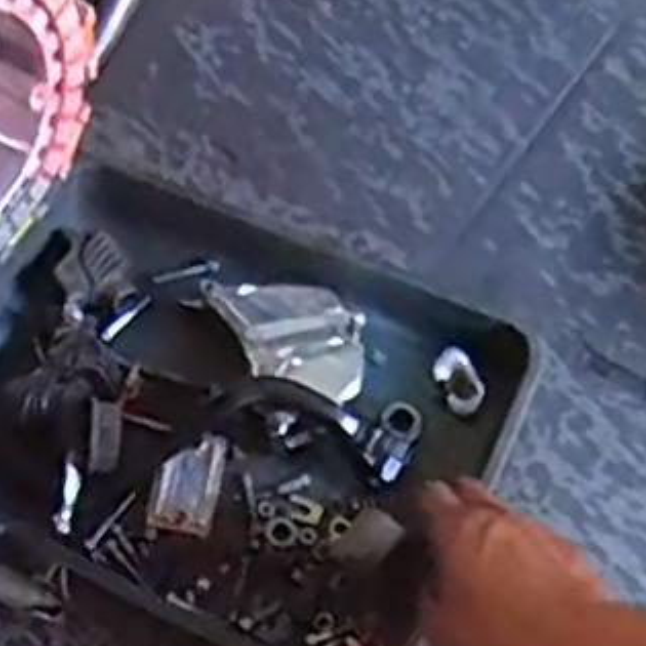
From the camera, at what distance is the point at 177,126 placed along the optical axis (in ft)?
2.846

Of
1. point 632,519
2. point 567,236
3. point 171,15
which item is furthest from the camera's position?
point 171,15

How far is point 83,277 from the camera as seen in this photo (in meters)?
0.759

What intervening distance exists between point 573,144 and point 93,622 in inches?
19.01

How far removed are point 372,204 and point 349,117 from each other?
8.1cm

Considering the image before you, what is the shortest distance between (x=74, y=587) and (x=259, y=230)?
0.872 ft

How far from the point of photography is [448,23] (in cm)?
91.8

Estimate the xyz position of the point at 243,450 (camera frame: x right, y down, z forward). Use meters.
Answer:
(-0.050, 0.080, 0.716)

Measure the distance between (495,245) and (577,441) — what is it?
6.39 inches

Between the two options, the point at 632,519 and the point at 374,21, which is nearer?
the point at 632,519

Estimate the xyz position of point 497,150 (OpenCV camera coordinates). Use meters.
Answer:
(0.125, -0.124, 0.860)

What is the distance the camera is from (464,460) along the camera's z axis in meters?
0.695

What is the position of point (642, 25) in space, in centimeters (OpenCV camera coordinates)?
(24.2, -22.5, 92.0)

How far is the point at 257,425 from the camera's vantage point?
720mm

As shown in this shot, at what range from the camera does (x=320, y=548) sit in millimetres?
691

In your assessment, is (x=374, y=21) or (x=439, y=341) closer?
(x=439, y=341)

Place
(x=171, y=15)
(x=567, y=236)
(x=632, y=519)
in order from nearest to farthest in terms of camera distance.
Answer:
(x=632, y=519) → (x=567, y=236) → (x=171, y=15)

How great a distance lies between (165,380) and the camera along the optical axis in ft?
2.436

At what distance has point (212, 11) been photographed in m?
0.921

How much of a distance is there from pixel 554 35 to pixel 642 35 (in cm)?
6.6

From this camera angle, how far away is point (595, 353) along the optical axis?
77.8cm

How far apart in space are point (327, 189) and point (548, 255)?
16.3 centimetres

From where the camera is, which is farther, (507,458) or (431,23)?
(431,23)
